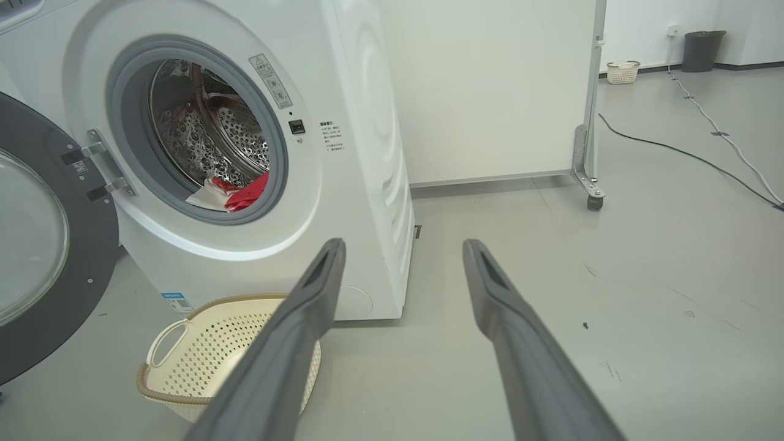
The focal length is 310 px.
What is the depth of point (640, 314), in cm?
62.6
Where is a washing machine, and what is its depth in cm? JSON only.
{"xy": [169, 94], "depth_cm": 63.8}
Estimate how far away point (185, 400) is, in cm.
47.7
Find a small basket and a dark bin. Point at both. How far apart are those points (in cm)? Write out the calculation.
Small basket: at (621, 69), depth ~ 219.6 cm
Dark bin: at (703, 41), depth ~ 206.8 cm
Difference across the image ~ 59.5 cm
Depth difference = 219.6 - 206.8 = 12.8 cm
Distance = sqrt(difference across the image**2 + depth difference**2) = sqrt(59.5**2 + 12.8**2) = 60.9 cm
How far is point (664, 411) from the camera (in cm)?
46.6
